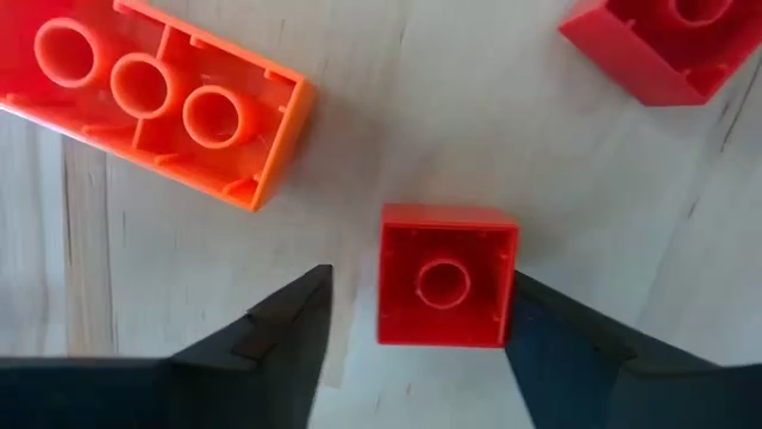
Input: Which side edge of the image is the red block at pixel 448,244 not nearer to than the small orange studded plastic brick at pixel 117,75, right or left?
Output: left
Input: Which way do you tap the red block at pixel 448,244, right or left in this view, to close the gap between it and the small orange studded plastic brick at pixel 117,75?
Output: left
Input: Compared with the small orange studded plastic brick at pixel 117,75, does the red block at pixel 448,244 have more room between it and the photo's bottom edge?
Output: no
